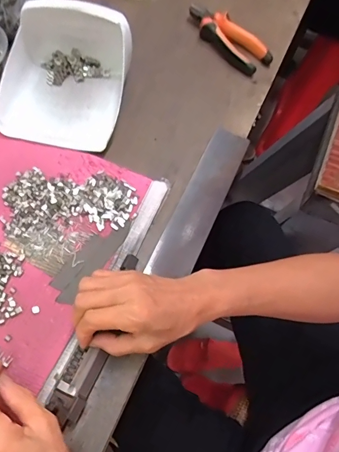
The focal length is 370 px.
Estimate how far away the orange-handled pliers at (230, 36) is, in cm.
57.0
